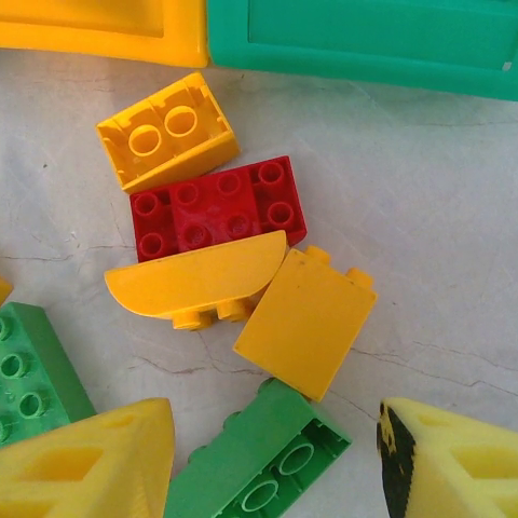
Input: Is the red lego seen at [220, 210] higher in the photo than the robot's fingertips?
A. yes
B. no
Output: A
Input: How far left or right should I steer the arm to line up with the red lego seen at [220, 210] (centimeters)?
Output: left: 1.9 cm
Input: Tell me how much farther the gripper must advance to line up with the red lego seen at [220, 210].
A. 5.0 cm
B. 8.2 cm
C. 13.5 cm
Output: B
